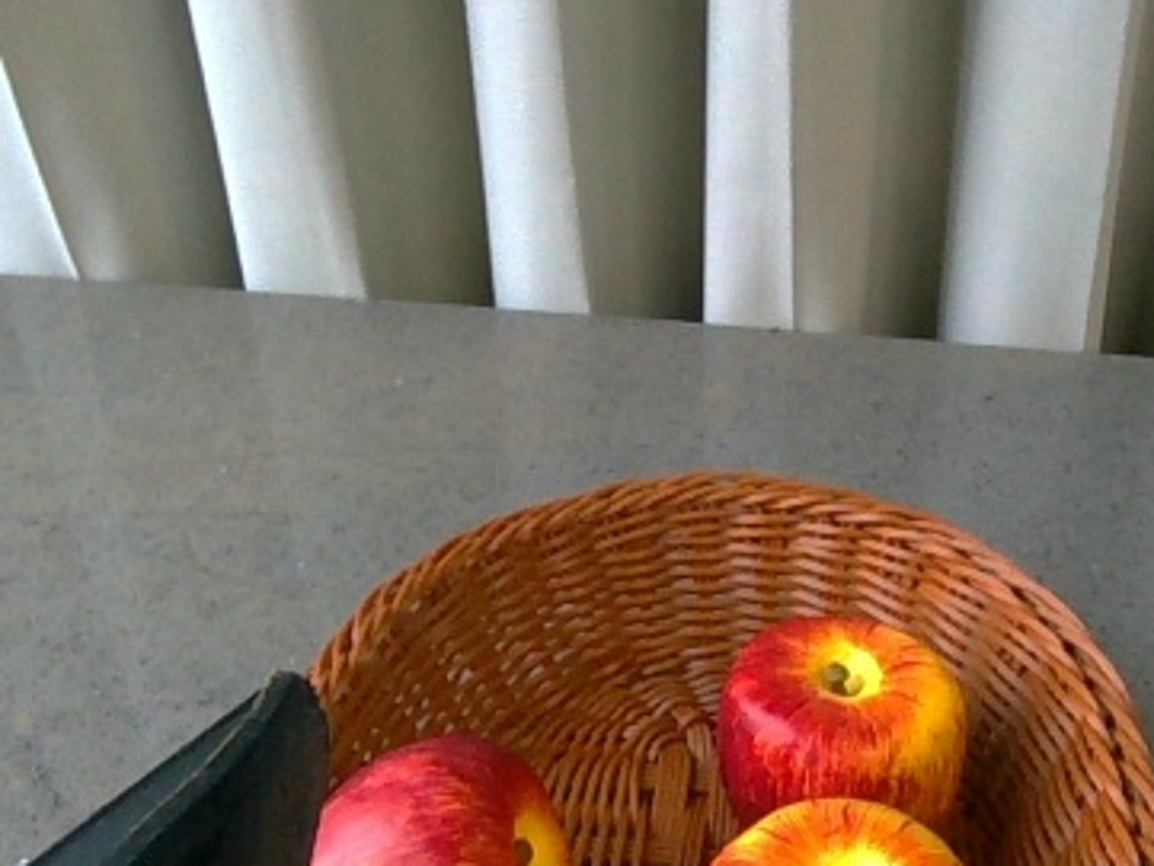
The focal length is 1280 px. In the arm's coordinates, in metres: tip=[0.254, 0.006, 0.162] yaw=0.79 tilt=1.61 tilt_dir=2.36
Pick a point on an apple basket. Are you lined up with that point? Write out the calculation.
Apple basket: pixel (577, 627)
Where the gripper would land if lowered straight down: below the image
Offset right in the image ~ -0.049 m
Offset up in the image ~ 0.278 m
Image right, in the arm's axes = (cos(yaw), sin(yaw)) = (cos(0.79), sin(0.79)) = (0.704, 0.710)
Image up, in the arm's axes = (-sin(yaw), cos(yaw)) = (-0.710, 0.704)
Move = offset right * image right + offset up * image up = -0.049 * (0.704, 0.710) + 0.278 * (-0.710, 0.704) = (-0.232, 0.161) m
Goal = tip + move = (0.254, 0.006) + (-0.232, 0.161) = (0.022, 0.167) m
Length of the move = sqrt((-0.232)**2 + 0.161**2) = 0.282 m
Lined up (within 0.02 m)? 0.282 >= 0.02, so no
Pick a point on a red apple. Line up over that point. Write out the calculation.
Red apple: pixel (839, 704)
Where the gripper would land if lowered straight down: below the image
Offset right in the image ~ 0.029 m
Offset up in the image ~ 0.184 m
Image right, in the arm's axes = (cos(yaw), sin(yaw)) = (cos(0.79), sin(0.79)) = (0.704, 0.710)
Image up, in the arm's axes = (-sin(yaw), cos(yaw)) = (-0.710, 0.704)
Move = offset right * image right + offset up * image up = 0.029 * (0.704, 0.710) + 0.184 * (-0.710, 0.704) = (-0.110, 0.150) m
Goal = tip + move = (0.254, 0.006) + (-0.110, 0.150) = (0.144, 0.156) m
Length of the move = sqrt((-0.110)**2 + 0.150**2) = 0.186 m
Lined up before the move (within 0.02 m)? 0.186 >= 0.02, so no
